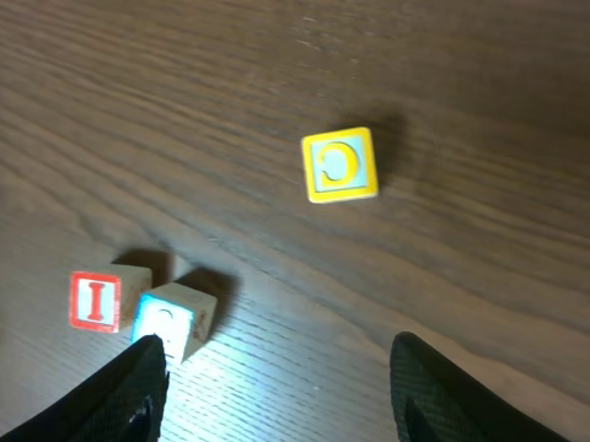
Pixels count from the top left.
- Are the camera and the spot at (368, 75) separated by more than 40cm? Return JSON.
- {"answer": false}
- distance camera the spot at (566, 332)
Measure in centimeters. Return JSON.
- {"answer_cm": 18.6}
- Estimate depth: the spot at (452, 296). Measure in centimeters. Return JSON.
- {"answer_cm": 19.5}
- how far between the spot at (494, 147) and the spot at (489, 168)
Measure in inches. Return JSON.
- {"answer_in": 0.4}
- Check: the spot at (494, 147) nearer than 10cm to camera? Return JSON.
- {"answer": false}
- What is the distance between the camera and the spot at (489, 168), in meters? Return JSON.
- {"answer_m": 0.191}
